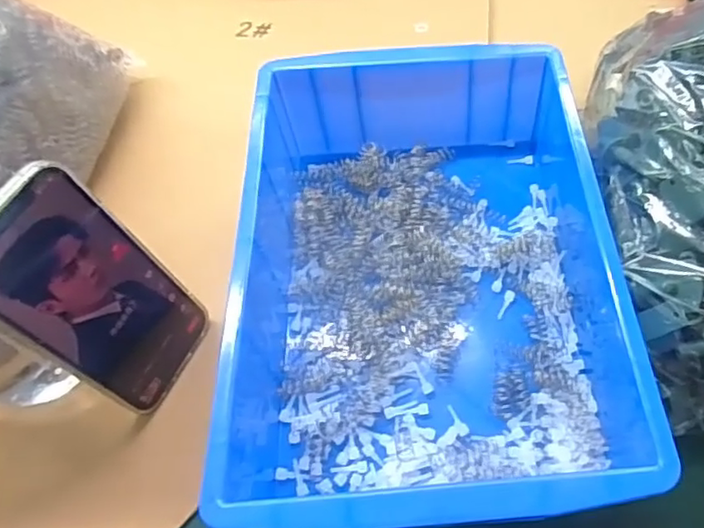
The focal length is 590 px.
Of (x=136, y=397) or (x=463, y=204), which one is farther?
(x=463, y=204)

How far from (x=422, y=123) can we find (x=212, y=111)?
0.198 m

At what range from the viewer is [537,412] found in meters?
0.330

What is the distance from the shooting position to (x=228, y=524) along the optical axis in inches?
10.04

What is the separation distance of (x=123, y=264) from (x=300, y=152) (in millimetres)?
173

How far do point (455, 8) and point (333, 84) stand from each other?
247mm

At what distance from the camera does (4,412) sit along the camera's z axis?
1.292ft

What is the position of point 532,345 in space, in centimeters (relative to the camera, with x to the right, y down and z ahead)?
(11.2, 5.0, 35.2)

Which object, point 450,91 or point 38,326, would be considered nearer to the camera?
point 38,326

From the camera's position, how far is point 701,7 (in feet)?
1.233

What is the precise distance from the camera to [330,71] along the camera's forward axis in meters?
0.410

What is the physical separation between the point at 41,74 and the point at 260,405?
27.2 centimetres

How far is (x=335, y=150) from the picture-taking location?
0.468 meters

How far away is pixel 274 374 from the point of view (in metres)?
0.365

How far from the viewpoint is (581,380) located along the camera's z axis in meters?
0.331

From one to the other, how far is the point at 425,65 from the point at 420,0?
24.8 centimetres

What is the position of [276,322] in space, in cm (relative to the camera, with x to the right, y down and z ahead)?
(-4.5, 3.7, 38.5)

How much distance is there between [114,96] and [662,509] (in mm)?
497

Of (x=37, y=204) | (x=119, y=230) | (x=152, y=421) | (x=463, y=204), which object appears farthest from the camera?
(x=463, y=204)

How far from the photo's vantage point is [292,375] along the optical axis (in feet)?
1.201

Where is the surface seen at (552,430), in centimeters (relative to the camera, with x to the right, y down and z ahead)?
(11.4, 9.4, 32.1)

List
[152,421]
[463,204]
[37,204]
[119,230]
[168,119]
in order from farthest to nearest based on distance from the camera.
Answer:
[168,119]
[463,204]
[152,421]
[119,230]
[37,204]

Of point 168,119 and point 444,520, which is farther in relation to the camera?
point 168,119
